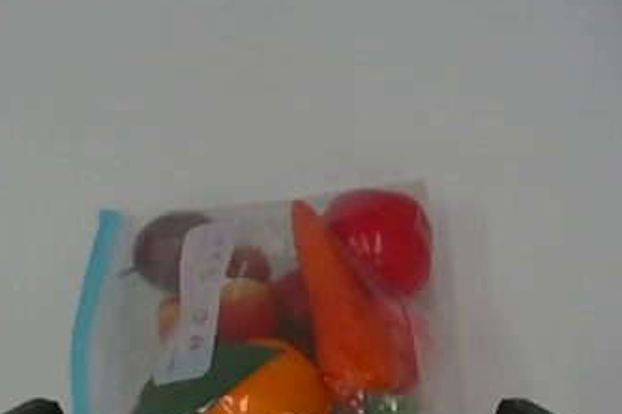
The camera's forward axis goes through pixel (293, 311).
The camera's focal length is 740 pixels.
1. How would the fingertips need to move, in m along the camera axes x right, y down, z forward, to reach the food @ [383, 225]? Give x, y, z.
(0.059, -0.074, 0.309)
